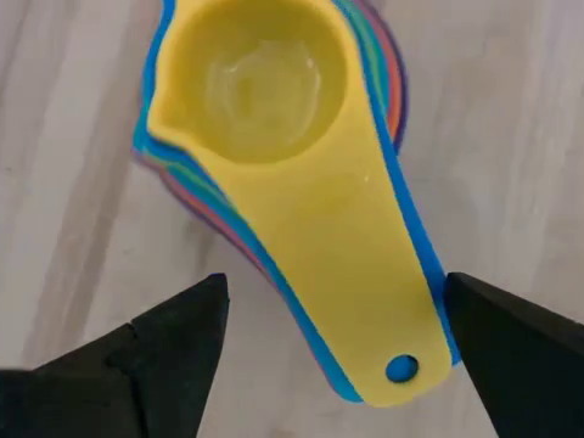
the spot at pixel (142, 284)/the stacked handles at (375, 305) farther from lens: the spot at pixel (142, 284)
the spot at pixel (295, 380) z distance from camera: 16.7 cm
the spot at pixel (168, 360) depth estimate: 6.9 cm
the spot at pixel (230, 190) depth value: 9.3 cm
